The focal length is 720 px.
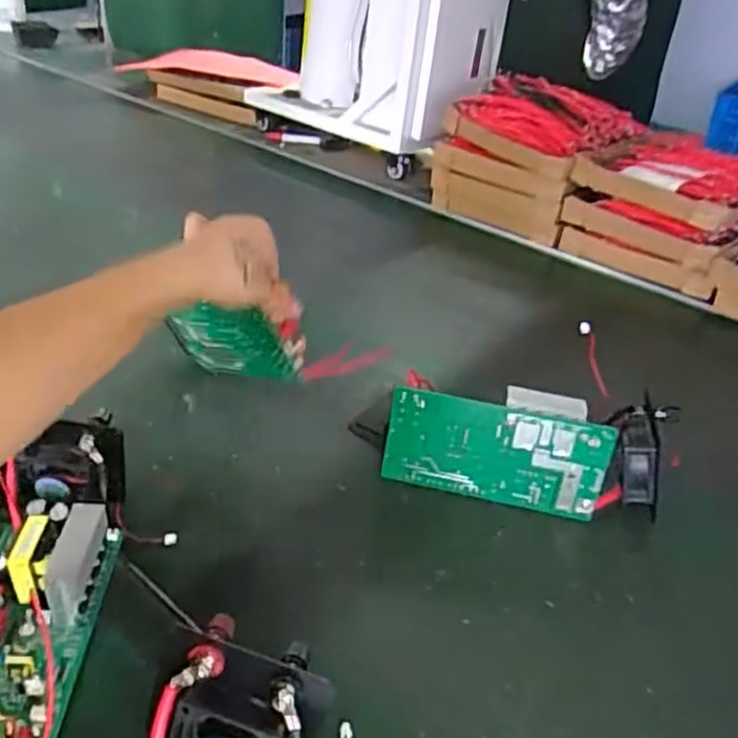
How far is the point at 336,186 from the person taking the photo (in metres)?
1.388

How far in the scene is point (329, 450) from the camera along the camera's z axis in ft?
2.368

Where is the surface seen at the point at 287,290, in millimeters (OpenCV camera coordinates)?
(-70, -67, 600)

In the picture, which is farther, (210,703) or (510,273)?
(510,273)

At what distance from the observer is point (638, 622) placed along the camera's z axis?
0.568 meters

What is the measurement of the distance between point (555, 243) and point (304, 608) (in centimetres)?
74.6

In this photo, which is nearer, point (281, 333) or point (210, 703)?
point (210, 703)

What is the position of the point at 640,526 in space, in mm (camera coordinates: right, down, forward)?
(232, 135, 642)

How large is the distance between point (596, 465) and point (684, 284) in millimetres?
469

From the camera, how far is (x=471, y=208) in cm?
116.8

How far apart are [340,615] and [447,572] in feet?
0.316

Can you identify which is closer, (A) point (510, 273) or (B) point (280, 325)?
(B) point (280, 325)

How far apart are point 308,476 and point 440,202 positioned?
2.207 feet

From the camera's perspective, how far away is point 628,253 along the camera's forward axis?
103.0 cm

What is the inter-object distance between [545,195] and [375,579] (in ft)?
2.326

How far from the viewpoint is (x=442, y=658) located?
20.76 inches

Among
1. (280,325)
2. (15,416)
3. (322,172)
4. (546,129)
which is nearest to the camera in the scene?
(15,416)

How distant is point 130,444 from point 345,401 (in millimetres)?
222

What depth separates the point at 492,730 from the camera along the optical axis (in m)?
0.494

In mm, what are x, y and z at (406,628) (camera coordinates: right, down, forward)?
(27, 191, 542)

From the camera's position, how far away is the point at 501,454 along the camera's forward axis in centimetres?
64.4

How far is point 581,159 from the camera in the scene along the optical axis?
1039mm

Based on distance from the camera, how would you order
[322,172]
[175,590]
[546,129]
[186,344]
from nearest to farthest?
[175,590] → [186,344] → [546,129] → [322,172]
